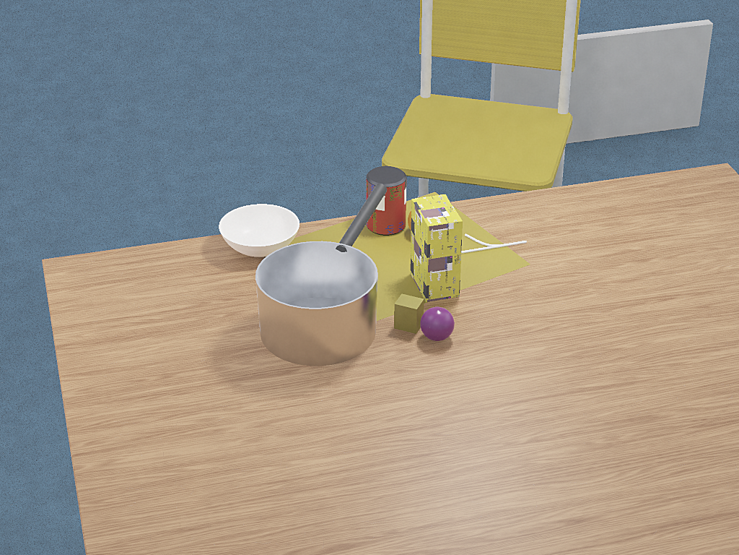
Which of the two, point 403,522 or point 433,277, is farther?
point 433,277

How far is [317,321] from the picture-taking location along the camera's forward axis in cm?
230.6

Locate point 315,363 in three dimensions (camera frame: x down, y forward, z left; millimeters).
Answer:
(140, 2355, 87)

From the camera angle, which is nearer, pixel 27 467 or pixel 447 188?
pixel 27 467

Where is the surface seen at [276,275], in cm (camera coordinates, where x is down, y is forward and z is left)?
(-0.3, 245.3, 15.7)

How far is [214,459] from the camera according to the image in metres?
2.167

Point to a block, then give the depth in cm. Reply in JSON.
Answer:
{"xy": [408, 313], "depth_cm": 241.4}

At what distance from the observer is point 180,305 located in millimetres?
2501

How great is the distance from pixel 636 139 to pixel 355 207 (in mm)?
1013

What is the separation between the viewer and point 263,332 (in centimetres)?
238.6

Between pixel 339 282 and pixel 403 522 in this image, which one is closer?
pixel 403 522

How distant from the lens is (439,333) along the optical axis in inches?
93.77

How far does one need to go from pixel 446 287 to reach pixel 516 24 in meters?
1.499

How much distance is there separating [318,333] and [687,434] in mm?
594

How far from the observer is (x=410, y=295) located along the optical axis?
2435 millimetres

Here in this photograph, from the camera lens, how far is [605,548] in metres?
2.010

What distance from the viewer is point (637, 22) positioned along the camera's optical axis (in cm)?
553.2

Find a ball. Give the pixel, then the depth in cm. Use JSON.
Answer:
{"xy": [437, 324], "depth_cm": 237.7}

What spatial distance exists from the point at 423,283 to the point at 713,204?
0.646m
